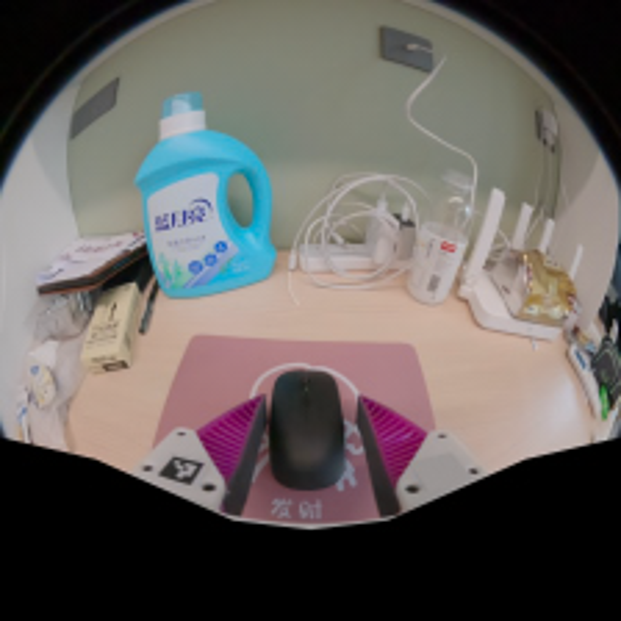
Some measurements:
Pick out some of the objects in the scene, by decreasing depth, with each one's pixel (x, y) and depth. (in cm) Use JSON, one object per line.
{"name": "white power strip", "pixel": [345, 256], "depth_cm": 35.6}
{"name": "white wifi router", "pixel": [478, 289], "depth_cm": 29.9}
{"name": "white cable", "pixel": [325, 225], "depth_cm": 28.5}
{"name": "blue detergent bottle", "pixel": [195, 248], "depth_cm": 26.8}
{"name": "clear plastic bottle", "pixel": [442, 242], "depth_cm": 25.1}
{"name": "pink mouse pad", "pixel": [214, 375], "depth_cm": 22.6}
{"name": "beige box", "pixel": [112, 328], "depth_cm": 22.3}

